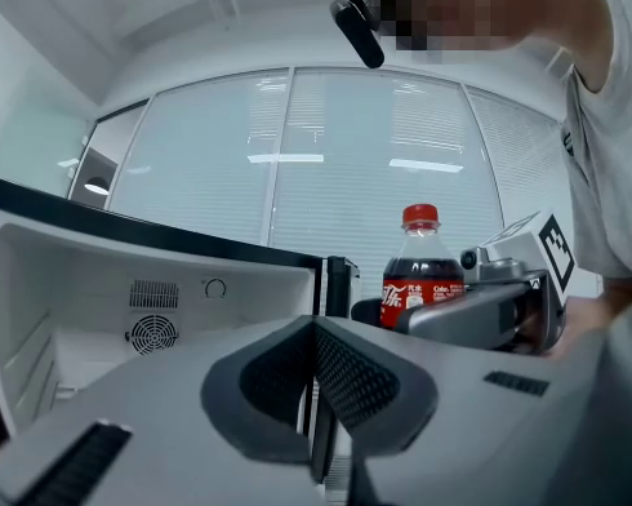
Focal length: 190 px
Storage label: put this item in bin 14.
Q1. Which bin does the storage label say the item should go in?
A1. Bin 14

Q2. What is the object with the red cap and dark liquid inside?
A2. A bottle of cola

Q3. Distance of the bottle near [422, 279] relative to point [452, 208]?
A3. 82.7 centimeters

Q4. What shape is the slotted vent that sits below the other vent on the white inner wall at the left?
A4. Round

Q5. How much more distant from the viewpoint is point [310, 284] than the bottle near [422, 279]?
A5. 19.8 centimeters

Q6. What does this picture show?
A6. A gripper's view of an open mini fridge, with a second gripper holding a bottle of cola beside it and a person at the right, in front of large windows with blinds.

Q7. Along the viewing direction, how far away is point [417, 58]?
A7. 80.6 centimeters

